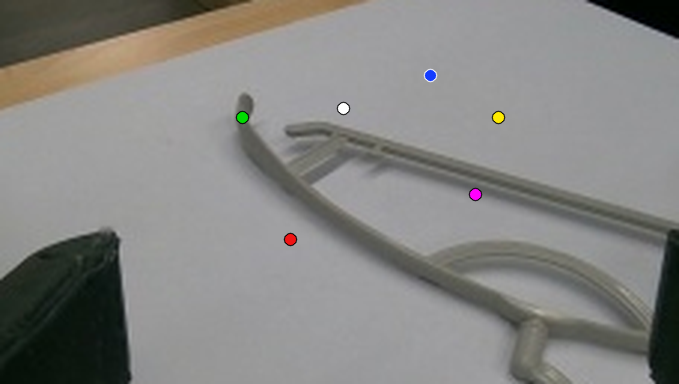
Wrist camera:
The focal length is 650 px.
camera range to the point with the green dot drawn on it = 42.2 cm.
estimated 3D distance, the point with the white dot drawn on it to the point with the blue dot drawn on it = 8.4 cm.
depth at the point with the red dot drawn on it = 34.9 cm.
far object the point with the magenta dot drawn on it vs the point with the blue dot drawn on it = The point with the blue dot drawn on it.
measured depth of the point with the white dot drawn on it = 45.6 cm.
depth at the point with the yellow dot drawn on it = 46.0 cm.
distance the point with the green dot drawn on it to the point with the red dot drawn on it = 11.0 cm.
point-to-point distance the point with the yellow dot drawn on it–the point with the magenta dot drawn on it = 9.3 cm.
